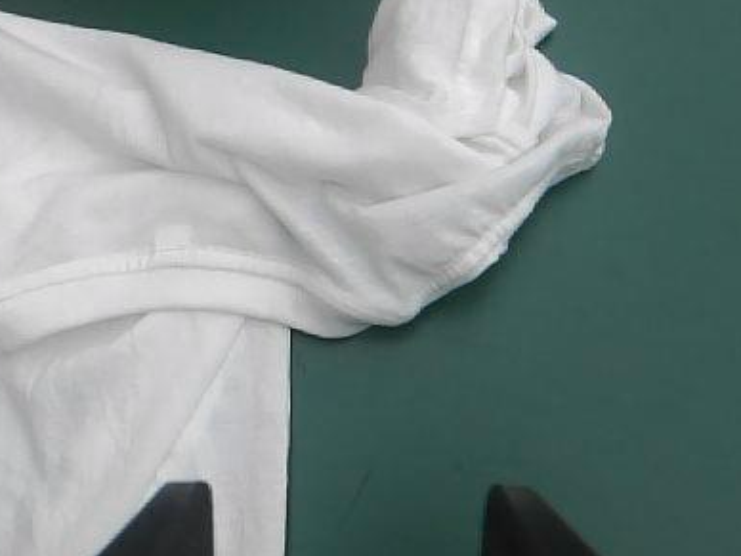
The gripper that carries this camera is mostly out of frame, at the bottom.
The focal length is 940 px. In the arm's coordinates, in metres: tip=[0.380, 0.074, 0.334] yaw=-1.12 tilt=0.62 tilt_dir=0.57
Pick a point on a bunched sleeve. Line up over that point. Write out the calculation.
Bunched sleeve: at (472, 23)
Spot straight below the gripper: (387, 547)
Offset right in the picture ≈ 0.033 m
Offset up in the picture ≈ 0.203 m
Picture right, in the arm's axes = (cos(yaw), sin(yaw)) = (cos(-1.12), sin(-1.12)) = (0.436, -0.900)
Picture up, in the arm's axes = (-sin(yaw), cos(yaw)) = (0.900, 0.436)
Move = offset right × picture right + offset up × picture up = 0.033 × (0.436, -0.900) + 0.203 × (0.900, 0.436) = (0.197, 0.059) m
Goal = tip + move = (0.380, 0.074) + (0.197, 0.059) = (0.577, 0.133) m
Length of the move = √(0.197² + 0.059²) = 0.206 m
Lined up already (within 0.02 m)? 0.206 ≥ 0.02, so no
